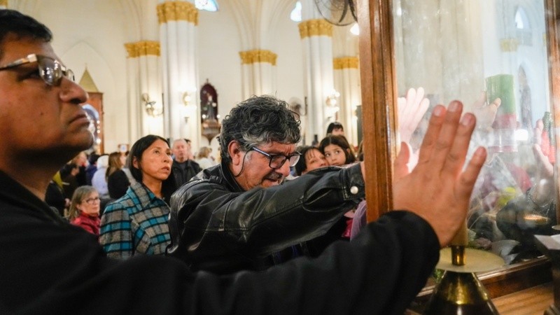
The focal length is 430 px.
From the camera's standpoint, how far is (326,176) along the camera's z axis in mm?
1064

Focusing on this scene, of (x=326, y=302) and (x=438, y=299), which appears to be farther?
(x=438, y=299)

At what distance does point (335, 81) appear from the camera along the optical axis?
19.4 m

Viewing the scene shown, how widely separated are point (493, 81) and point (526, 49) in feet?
0.94

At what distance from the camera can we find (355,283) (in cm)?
66

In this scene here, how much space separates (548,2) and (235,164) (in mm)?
1205

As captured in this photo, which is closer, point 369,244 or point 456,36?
point 369,244

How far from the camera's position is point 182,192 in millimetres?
1542

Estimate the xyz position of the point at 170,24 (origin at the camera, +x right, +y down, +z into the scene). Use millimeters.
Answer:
(-3096, -3768, 12258)

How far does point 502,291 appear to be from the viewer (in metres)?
1.32

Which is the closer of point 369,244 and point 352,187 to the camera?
point 369,244

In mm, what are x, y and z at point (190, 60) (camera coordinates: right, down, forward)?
(-2556, -2755, 12328)

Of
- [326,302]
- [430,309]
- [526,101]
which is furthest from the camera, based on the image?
[526,101]

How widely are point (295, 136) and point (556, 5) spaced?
100cm

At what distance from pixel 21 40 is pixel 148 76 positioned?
50.5 ft

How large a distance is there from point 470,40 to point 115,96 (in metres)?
16.5

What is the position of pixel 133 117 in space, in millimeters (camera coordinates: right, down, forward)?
(-5377, -1476, 15906)

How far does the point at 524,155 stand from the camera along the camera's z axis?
126 cm

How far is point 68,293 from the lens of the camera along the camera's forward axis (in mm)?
621

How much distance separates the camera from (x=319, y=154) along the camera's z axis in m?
4.38

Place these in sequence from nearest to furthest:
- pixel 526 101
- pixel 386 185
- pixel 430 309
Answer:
pixel 386 185, pixel 430 309, pixel 526 101

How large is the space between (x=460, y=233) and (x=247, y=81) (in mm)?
17745

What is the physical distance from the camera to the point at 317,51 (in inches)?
556
